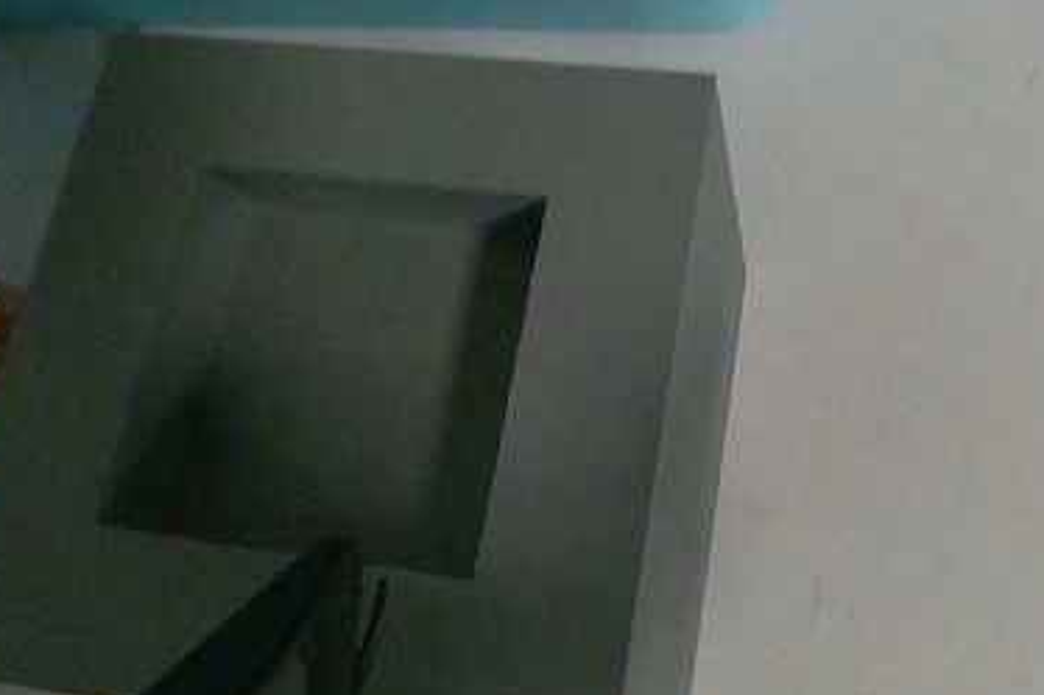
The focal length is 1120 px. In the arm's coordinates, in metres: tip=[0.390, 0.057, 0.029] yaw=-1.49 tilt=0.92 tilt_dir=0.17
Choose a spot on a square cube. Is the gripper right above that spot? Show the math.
Square cube: at (386, 355)
Going straight down, the gripper lands at: (783, 650)
Offset right in the picture ~ -0.053 m
Offset up in the picture ~ 0.032 m
Picture right, in the arm's axes = (cos(yaw), sin(yaw)) = (cos(-1.49), sin(-1.49)) = (0.081, -0.997)
Picture up, in the arm's axes = (-sin(yaw), cos(yaw)) = (0.997, 0.081)
Move = offset right * picture right + offset up * picture up = -0.053 * (0.081, -0.997) + 0.032 * (0.997, 0.081) = (0.028, 0.055) m
Target = tip + move = (0.390, 0.057) + (0.028, 0.055) = (0.418, 0.112) m
Distance to move = sqrt(0.028**2 + 0.055**2) = 0.062 m
Lined up (within 0.02 m)? 0.062 >= 0.02, so no
